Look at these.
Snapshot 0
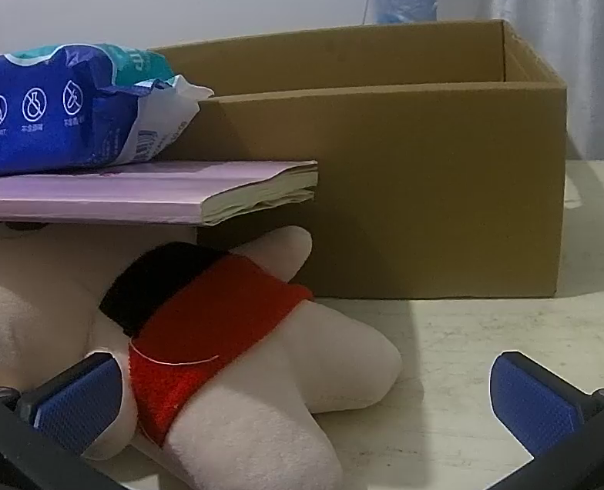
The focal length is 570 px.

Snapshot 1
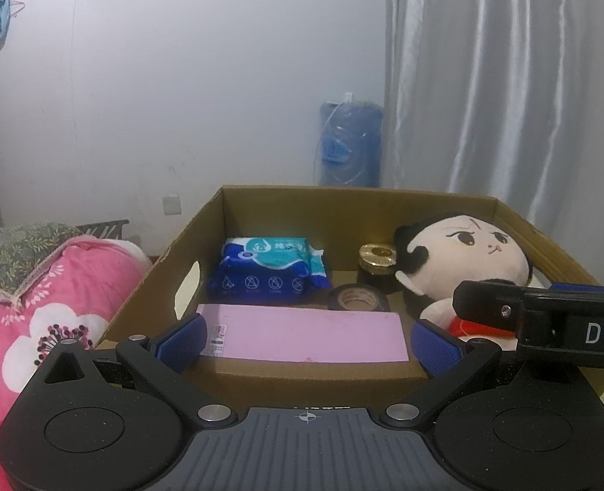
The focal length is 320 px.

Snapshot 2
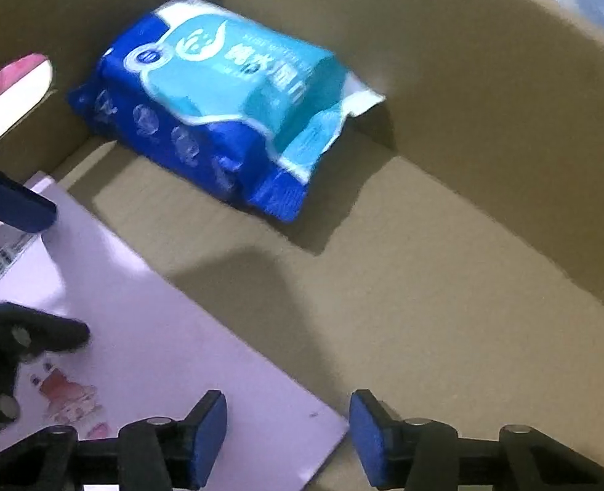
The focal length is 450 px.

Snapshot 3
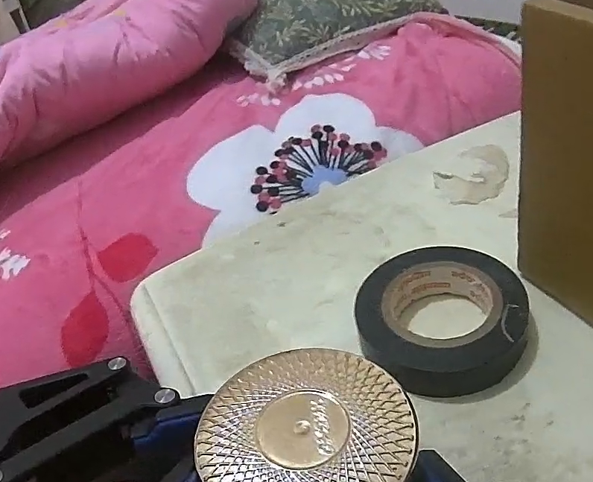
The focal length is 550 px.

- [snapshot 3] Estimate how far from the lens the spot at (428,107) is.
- 22.3 in.
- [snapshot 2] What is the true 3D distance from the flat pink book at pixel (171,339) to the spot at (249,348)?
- 1.4 in.
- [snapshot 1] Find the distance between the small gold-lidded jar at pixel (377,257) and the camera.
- 15.2 in.
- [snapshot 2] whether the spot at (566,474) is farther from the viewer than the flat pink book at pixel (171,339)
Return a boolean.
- False
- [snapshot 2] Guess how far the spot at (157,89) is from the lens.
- 7.7 in.
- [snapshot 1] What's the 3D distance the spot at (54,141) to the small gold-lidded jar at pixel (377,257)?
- 58.9 in.
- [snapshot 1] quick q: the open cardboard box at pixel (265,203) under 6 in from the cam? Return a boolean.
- False
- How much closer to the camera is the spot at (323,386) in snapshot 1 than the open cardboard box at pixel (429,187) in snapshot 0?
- 4.9 in.
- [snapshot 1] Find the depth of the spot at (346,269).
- 17.0 in.
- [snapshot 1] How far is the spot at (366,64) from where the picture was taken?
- 42.4 in.
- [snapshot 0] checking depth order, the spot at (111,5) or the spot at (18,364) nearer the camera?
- The spot at (18,364).
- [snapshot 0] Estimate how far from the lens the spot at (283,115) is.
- 10.0 in.
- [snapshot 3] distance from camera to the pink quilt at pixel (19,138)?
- 22.1 in.
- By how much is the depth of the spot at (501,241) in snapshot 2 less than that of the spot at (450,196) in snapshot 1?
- 6.1 in.
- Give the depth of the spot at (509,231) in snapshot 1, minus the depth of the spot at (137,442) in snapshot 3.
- 7.2 in.
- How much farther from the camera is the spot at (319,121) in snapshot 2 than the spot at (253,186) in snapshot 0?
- 1.2 in.
